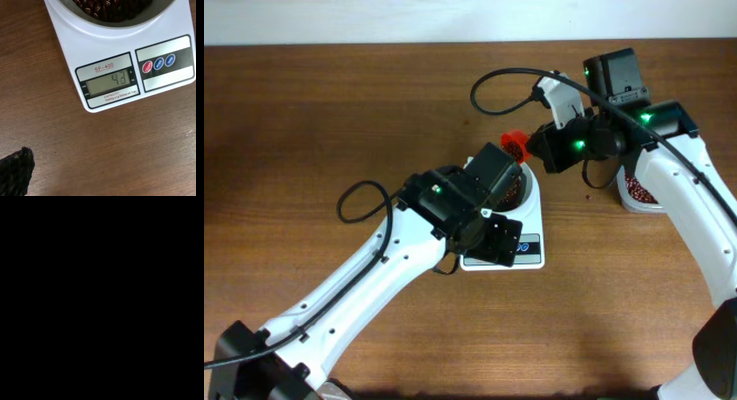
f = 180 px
Q: Required end-effector translation to the white scale at pixel (124, 60) in cm?
A: right by 0.7 centimeters; up by 2.0 centimeters; forward by 13.7 centimeters
